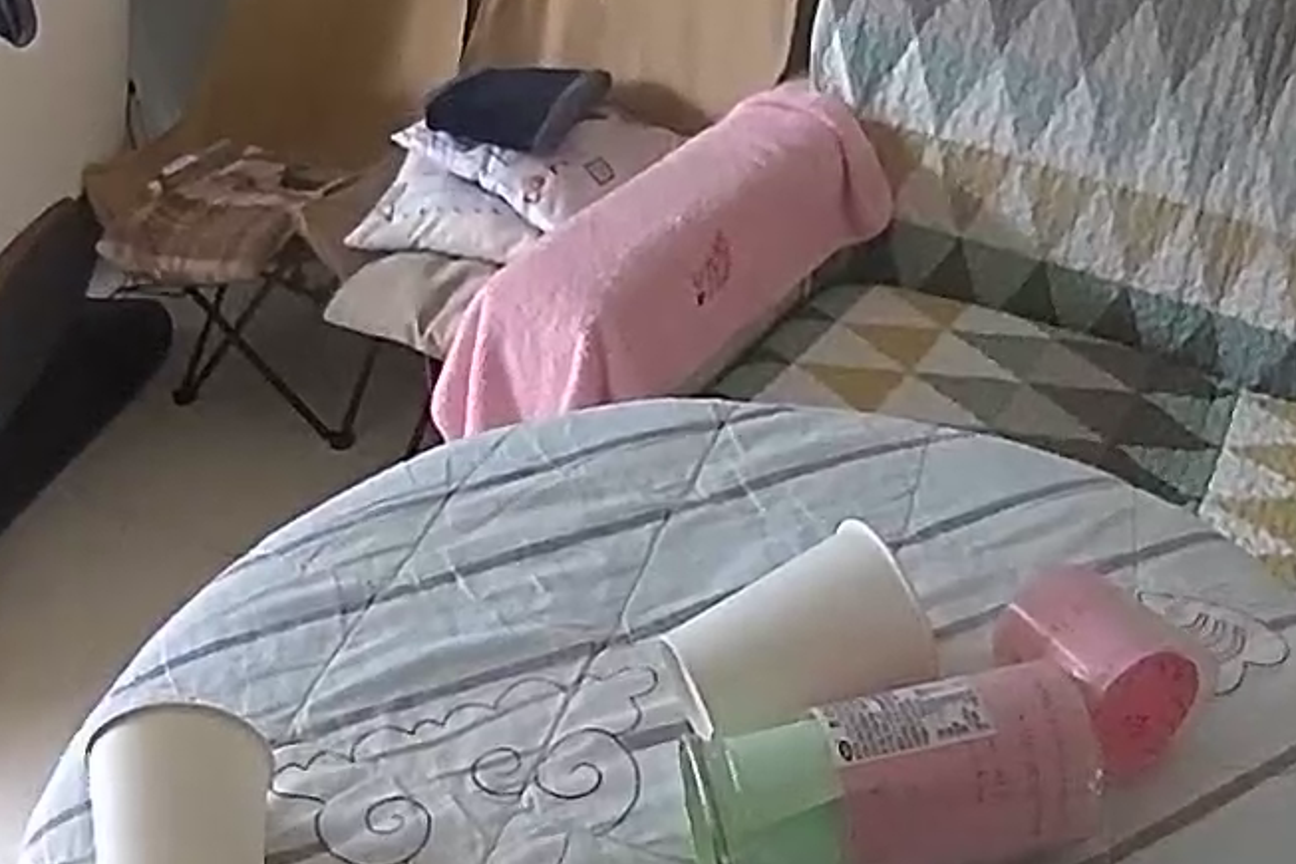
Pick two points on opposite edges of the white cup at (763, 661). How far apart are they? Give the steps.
Real span ≈ 9.2 cm
Edge pixels: (683, 702), (911, 588)
Span in pixels = √((911 - 683)² + (702 - 588)²) = 255 px
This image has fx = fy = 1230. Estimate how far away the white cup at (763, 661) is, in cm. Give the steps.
Distance from the camera = focal length × real span / span in pixels = 1230 × 9.2 / 255 = 44.4 cm
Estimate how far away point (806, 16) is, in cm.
152.2
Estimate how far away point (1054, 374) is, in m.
1.335
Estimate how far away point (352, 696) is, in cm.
48.4
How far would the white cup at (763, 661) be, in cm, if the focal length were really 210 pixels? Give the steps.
Distance from the camera = focal length × real span / span in pixels = 210 × 9.2 / 255 = 7.6 cm
